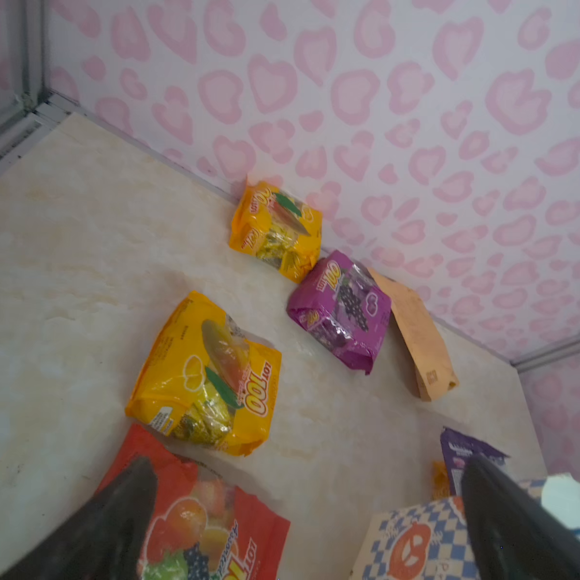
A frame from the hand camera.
Input: Do you think the small purple packet @ (340, 307) is too wide for the gripper fingers if they open to 300 mm? (Y/N)
Output: N
Input: Using the yellow snack @ (275, 224) as the baseline, is the red snack @ (217, 534) farther from the camera or closer to it?
Output: closer
Input: Would you say the yellow snack @ (275, 224) is narrower than 190 mm? (Y/N)
Output: Y
Input: With respect to the yellow packet @ (204, 393), where is the small purple packet @ (340, 307) in depth from the camera: closer or farther?
Output: farther
Input: Keeping the red snack @ (217, 534) where it is, which way must the small purple packet @ (340, 307) be moved to reach it, right or left?
Output: left
